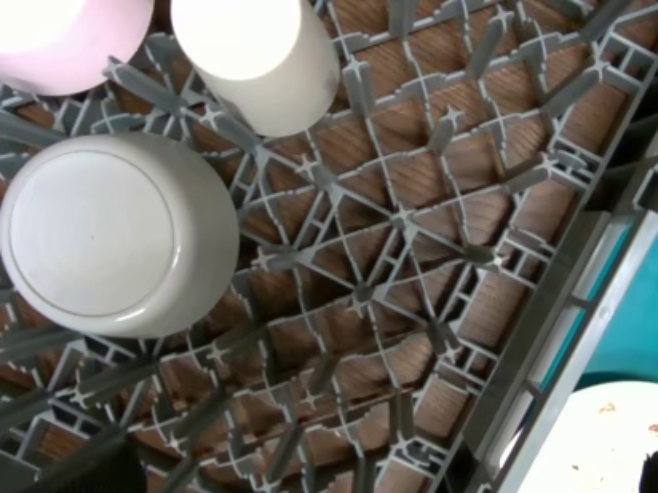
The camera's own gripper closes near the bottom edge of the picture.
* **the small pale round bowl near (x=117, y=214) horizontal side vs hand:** Left
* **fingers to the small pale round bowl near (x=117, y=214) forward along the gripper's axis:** 16.9 cm
